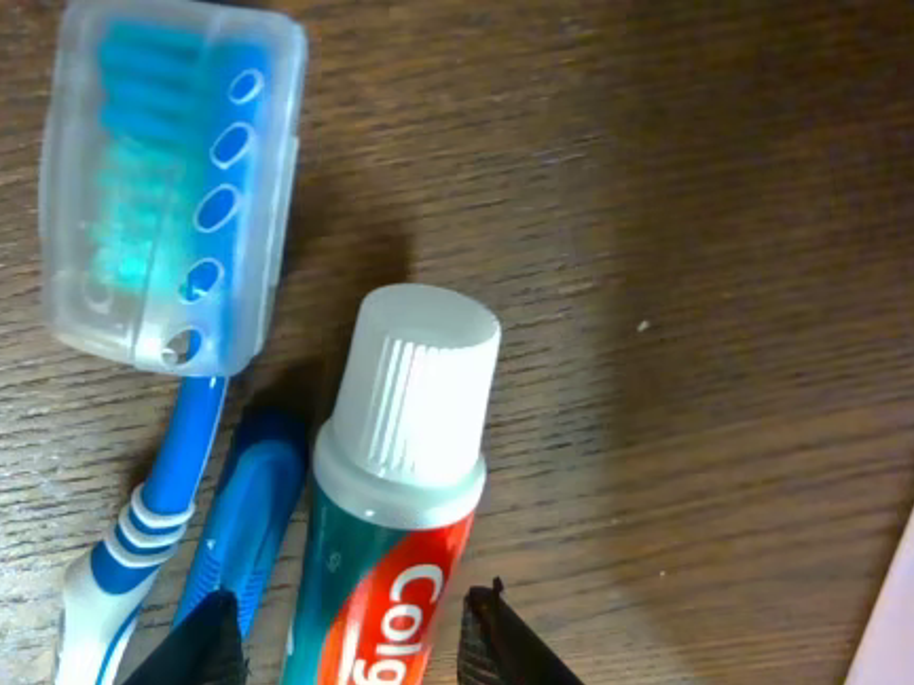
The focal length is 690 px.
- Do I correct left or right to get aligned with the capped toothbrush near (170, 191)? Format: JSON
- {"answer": "left"}
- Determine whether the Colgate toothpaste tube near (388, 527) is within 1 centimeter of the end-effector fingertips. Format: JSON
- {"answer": false}
